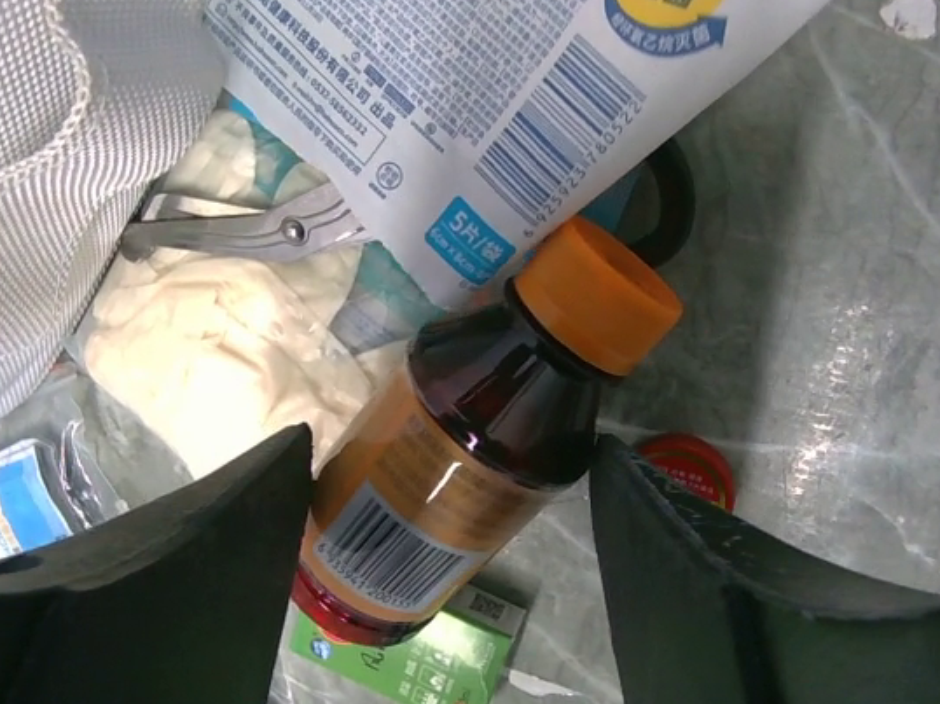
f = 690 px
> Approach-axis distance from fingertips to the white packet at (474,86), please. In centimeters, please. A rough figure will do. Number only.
3
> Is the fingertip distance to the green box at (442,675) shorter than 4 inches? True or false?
True
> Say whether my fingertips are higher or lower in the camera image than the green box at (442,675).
Higher
